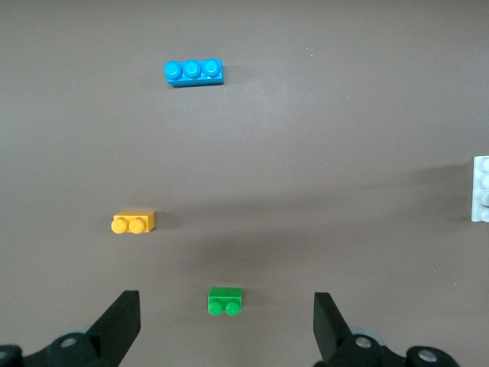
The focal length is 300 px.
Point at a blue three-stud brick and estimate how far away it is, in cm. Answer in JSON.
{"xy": [195, 73], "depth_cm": 48.3}
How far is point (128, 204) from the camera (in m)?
0.57
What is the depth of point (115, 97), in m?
0.53
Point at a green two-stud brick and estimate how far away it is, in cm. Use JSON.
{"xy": [225, 300], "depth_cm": 55.3}
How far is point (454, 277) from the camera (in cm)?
59.7
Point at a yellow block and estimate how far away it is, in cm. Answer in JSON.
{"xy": [134, 222], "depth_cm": 51.9}
